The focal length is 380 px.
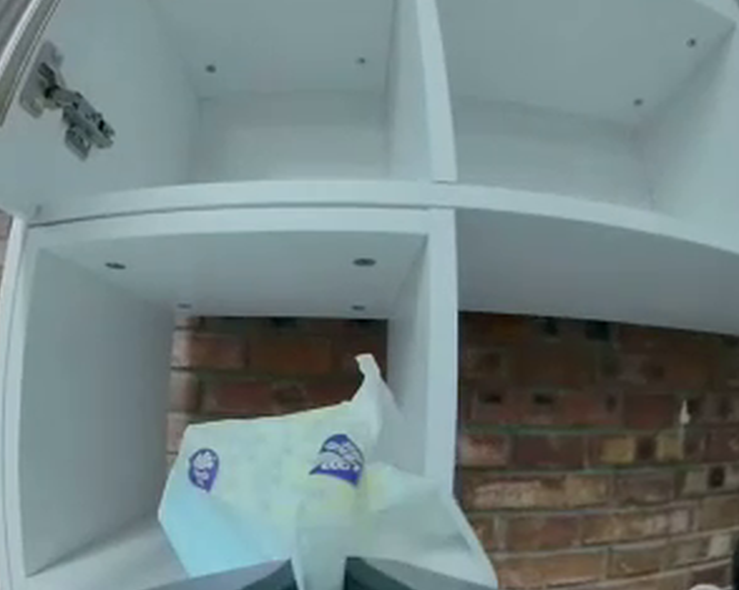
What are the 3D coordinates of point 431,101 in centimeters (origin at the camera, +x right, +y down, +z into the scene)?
(4.0, -12.4, 23.9)

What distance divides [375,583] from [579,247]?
10.18 inches

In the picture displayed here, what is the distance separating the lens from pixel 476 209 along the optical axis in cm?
22.3

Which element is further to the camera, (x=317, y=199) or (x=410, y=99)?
(x=410, y=99)

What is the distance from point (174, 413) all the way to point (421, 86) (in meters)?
0.476

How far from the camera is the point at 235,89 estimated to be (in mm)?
511

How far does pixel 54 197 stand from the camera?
0.230 meters

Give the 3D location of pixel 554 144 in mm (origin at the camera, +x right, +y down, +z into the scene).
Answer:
(266, -224, 531)

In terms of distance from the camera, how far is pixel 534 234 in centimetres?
25.0

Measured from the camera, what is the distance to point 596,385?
50.7cm

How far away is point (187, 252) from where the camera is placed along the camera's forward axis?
0.789 ft

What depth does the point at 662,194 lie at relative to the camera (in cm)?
50.0

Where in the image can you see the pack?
[287,483]

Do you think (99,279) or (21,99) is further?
(99,279)

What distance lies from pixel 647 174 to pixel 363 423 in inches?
24.87

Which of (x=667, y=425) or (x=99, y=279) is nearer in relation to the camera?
(x=99, y=279)

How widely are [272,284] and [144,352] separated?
162mm

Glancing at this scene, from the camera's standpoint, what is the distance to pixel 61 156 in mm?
237
